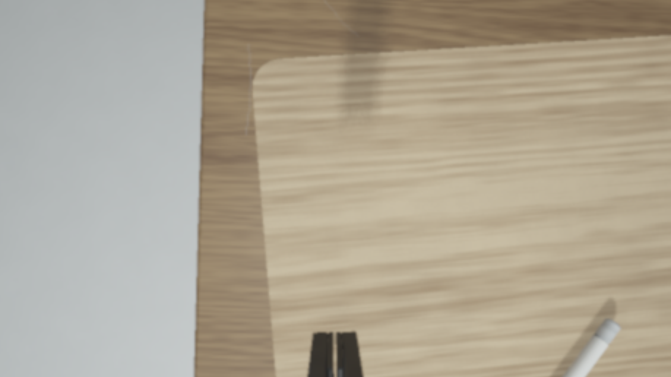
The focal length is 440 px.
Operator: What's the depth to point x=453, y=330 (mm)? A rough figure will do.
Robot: 205 mm
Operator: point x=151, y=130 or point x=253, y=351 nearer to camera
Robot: Point x=253, y=351
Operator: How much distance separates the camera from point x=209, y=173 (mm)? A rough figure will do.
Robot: 202 mm
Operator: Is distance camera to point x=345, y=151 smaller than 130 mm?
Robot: No
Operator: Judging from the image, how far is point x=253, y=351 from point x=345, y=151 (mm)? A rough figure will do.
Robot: 102 mm
